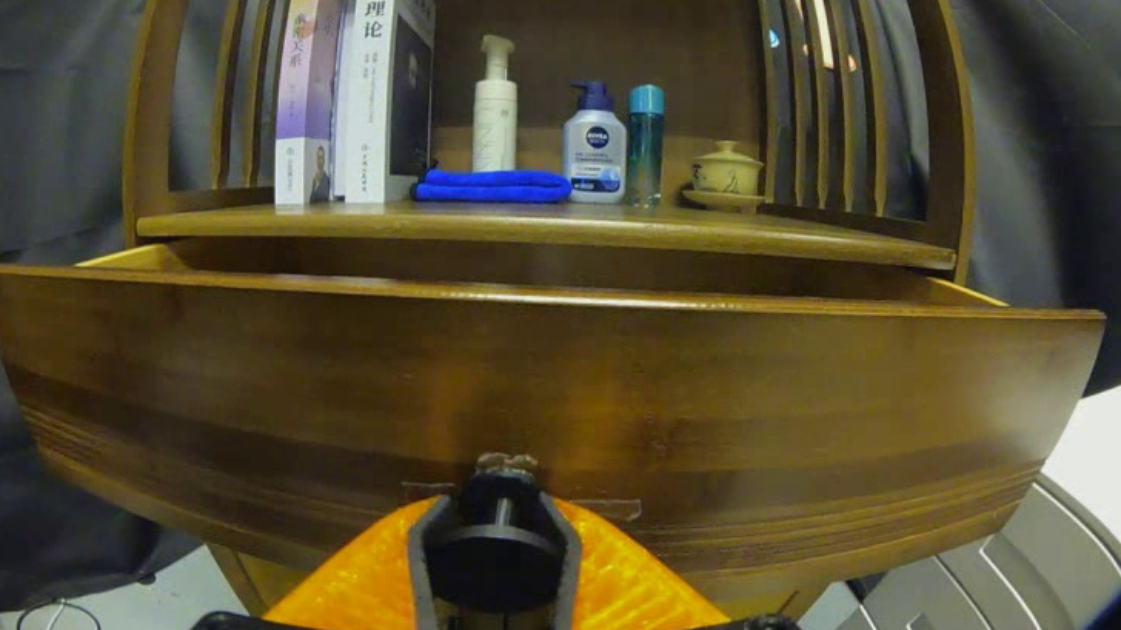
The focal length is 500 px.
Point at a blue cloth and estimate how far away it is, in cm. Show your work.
Pixel: (451, 184)
Edges: (416, 185), (568, 187)
Span in the image = √((568 − 416)² + (187 − 185)²) = 152 px
Physical span ≈ 13.7 cm
Distance from the camera = focal length × physical span ÷ span in the image = 500 × 13.7 ÷ 152 = 45.1 cm
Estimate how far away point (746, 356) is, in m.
0.135
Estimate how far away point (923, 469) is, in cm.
14.1
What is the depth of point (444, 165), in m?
0.596
